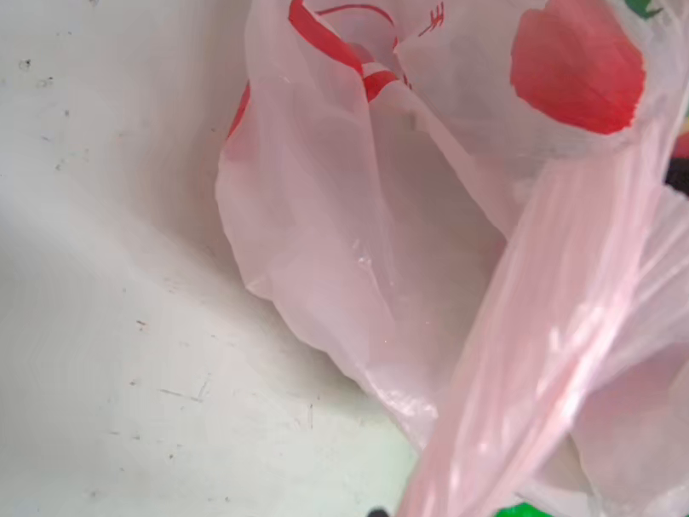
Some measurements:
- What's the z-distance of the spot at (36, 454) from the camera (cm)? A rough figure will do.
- 18 centimetres
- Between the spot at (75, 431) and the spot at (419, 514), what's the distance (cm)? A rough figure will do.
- 13 centimetres
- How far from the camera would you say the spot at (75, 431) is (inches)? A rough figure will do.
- 7 inches
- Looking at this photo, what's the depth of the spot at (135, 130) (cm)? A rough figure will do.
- 22 centimetres
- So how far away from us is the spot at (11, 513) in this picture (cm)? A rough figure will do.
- 17 centimetres
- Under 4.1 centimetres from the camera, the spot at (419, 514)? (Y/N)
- N
